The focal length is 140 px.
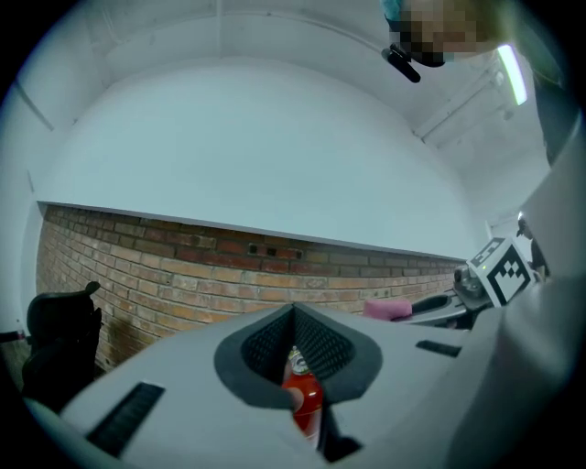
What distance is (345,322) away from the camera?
0.235 ft

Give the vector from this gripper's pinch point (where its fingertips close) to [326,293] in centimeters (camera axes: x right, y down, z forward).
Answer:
(14.6, 21.0, 47.6)

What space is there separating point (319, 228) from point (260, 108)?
66.3 centimetres

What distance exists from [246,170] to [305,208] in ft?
0.82

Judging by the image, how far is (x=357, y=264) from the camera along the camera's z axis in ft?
2.15

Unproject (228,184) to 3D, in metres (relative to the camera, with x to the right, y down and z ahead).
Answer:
(-0.217, -0.172, 0.432)

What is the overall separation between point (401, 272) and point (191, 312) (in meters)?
1.13

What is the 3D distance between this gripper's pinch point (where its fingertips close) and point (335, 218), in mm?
438

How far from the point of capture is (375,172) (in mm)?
620

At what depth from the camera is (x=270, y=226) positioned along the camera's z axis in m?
0.44

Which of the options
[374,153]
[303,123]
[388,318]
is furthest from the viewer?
[374,153]

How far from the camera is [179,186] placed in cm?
39.0

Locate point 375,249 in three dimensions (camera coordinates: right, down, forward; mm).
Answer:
(398, 69, 598)

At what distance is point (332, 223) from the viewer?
1.627 ft

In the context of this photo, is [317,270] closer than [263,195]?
No

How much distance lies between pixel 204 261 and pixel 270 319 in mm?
536

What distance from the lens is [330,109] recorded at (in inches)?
26.09

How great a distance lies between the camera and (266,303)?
20.40 inches

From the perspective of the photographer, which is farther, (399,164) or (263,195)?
(399,164)

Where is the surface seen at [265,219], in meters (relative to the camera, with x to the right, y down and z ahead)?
(-0.088, -0.051, 0.442)

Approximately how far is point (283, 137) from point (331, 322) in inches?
25.77

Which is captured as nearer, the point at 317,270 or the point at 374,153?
the point at 317,270

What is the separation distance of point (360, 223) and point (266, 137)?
20.73 inches

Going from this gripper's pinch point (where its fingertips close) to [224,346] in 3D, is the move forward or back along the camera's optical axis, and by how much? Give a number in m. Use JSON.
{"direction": "back", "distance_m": 0.060}

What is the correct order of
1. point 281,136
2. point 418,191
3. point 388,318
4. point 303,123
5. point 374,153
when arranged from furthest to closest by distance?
1. point 418,191
2. point 374,153
3. point 303,123
4. point 281,136
5. point 388,318

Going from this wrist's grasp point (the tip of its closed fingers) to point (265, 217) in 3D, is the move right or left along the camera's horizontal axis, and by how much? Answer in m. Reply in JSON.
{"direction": "left", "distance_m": 0.093}

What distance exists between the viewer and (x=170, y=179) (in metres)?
0.38
